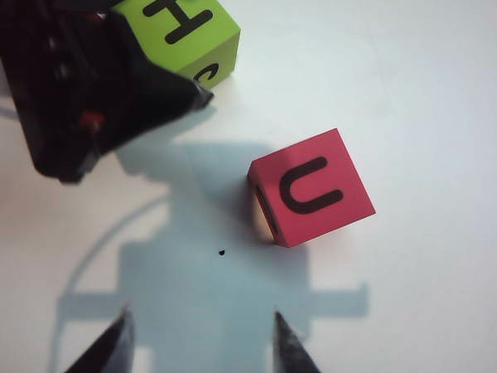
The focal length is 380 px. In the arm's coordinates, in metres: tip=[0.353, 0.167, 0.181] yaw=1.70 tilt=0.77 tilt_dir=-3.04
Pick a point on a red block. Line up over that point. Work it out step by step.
Red block: at (310, 190)
Spot straight below the gripper: (217, 281)
Gap right in the picture ~ 0.049 m
Gap up in the picture ~ 0.050 m
Picture right, in the arm's axes = (cos(yaw), sin(yaw)) = (cos(1.70), sin(1.70)) = (-0.129, 0.992)
Picture up, in the arm's axes = (-sin(yaw), cos(yaw)) = (-0.992, -0.129)
Move = gap right * picture right + gap up * picture up = 0.049 * (-0.129, 0.992) + 0.050 * (-0.992, -0.129) = (-0.056, 0.042) m
New position = tip + move = (0.353, 0.167) + (-0.056, 0.042) = (0.297, 0.209) m
Length of the move = sqrt((-0.056)**2 + 0.042**2) = 0.070 m
Already lined up (within 0.02 m)? 0.070 >= 0.02, so no
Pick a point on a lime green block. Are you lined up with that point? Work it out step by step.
Lime green block: at (186, 33)
Spot straight below the gripper: (217, 281)
Gap right in the picture ~ -0.019 m
Gap up in the picture ~ 0.134 m
Picture right, in the arm's axes = (cos(yaw), sin(yaw)) = (cos(1.70), sin(1.70)) = (-0.129, 0.992)
Picture up, in the arm's axes = (-sin(yaw), cos(yaw)) = (-0.992, -0.129)
Move = gap right * picture right + gap up * picture up = -0.019 * (-0.129, 0.992) + 0.134 * (-0.992, -0.129) = (-0.130, -0.036) m
New position = tip + move = (0.353, 0.167) + (-0.130, -0.036) = (0.223, 0.131) m
Length of the move = sqrt((-0.130)**2 + (-0.036)**2) = 0.135 m
Lined up (within 0.02 m)? 0.135 >= 0.02, so no
